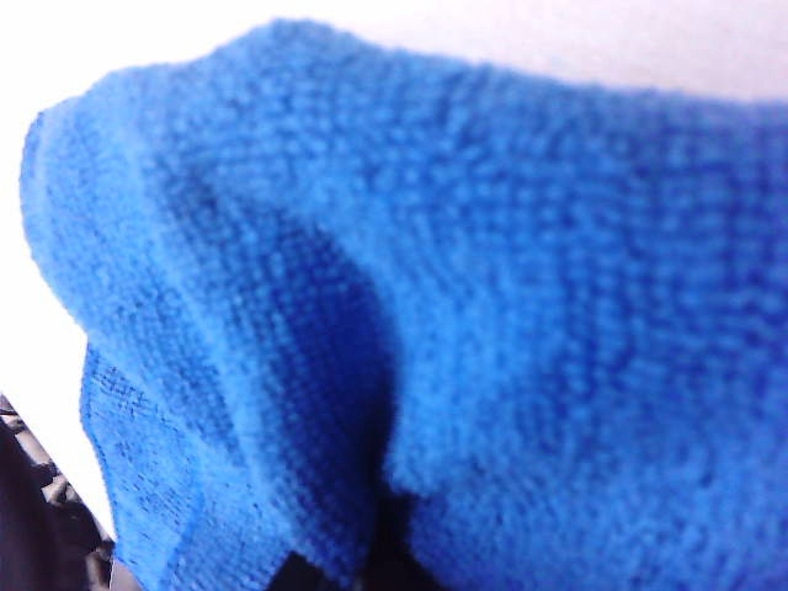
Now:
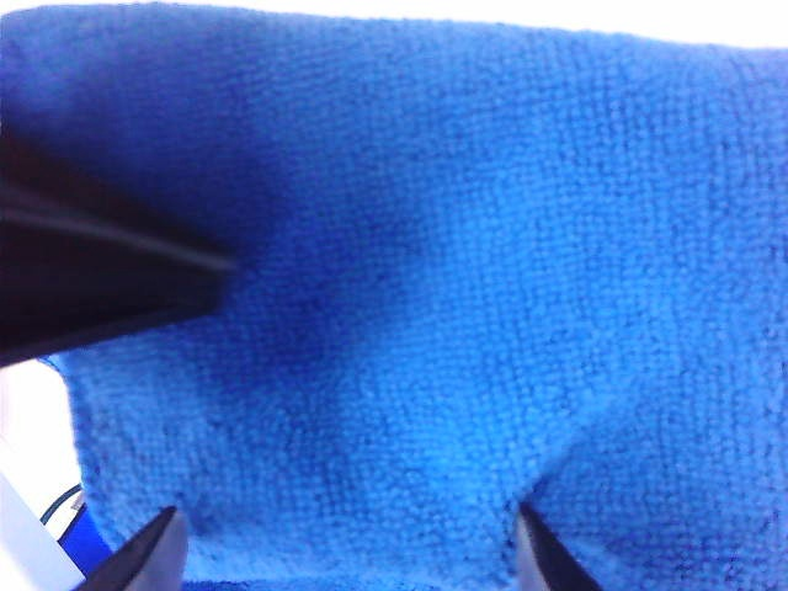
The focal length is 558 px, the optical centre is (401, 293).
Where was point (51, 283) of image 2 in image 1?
moved
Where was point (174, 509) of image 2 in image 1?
on the gripper
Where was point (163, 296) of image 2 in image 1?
out of view
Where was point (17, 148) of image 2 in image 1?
moved
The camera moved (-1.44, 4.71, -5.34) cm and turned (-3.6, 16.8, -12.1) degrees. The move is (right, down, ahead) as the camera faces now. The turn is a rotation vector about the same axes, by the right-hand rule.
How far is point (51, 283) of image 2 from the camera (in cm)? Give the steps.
Match in image 1: it moved, so can't triangulate
Depth by eye ≈ 8.0 cm
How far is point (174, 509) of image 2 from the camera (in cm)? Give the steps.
Match in image 1: it moves with the camera, so can't triangulate
Depth by eye ≈ 9.1 cm
